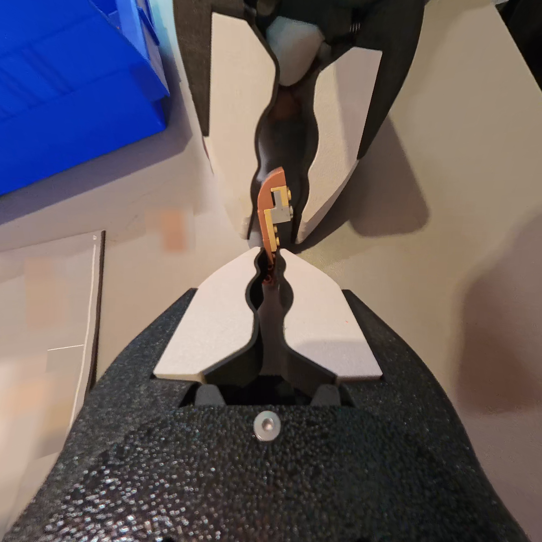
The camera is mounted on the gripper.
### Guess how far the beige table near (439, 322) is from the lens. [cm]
12.8 cm from the camera.

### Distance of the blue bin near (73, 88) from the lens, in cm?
The blue bin near (73, 88) sits about 14.8 cm away.

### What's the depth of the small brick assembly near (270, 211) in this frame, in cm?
11.7 cm, roughly.

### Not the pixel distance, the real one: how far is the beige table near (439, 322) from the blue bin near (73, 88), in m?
Somewhere around 0.269 m.

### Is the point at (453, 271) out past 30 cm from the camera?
No.

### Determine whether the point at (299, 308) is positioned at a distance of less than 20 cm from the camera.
Yes.

